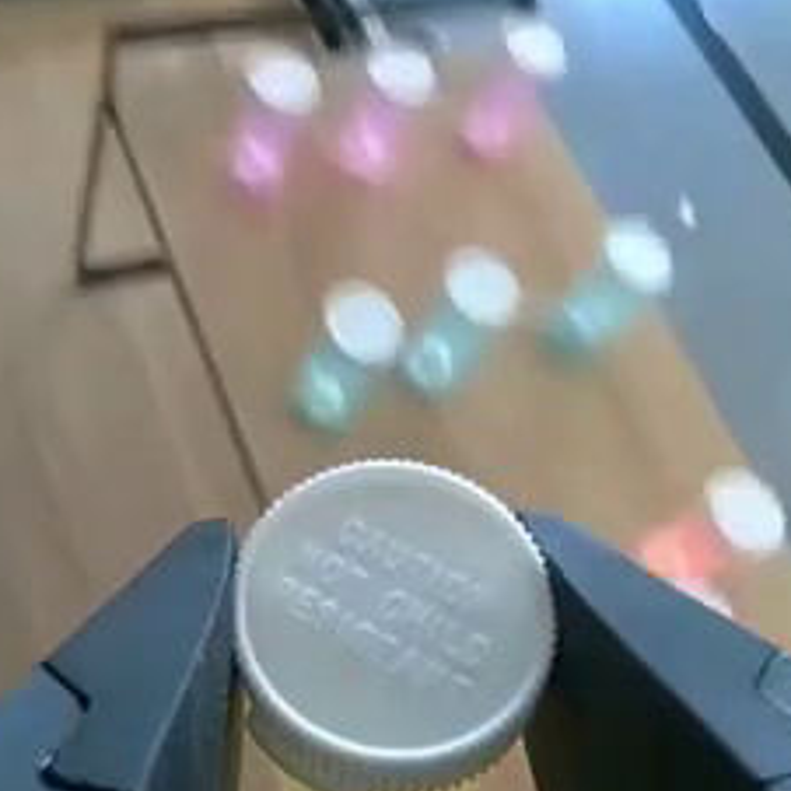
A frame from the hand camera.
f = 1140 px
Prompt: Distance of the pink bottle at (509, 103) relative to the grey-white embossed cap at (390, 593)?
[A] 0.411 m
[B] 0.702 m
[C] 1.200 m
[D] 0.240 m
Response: [A]

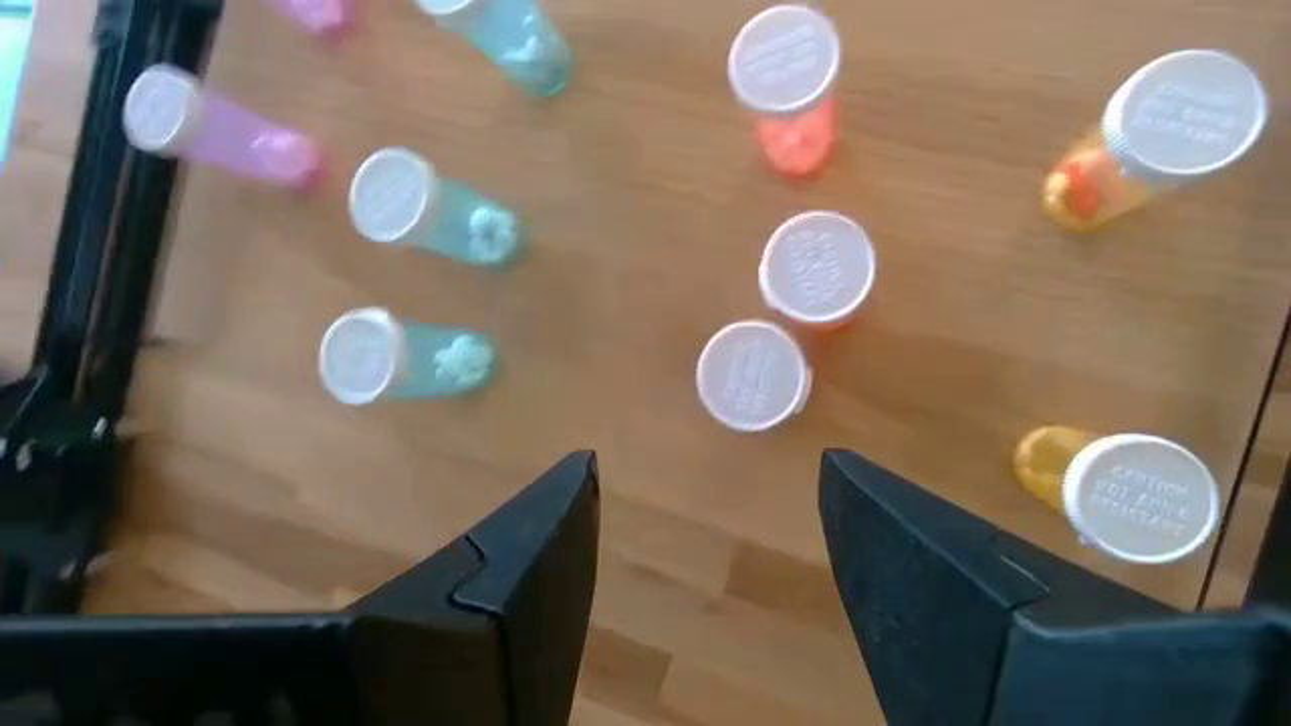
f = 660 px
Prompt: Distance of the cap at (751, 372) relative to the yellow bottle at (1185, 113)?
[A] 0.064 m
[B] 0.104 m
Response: [B]

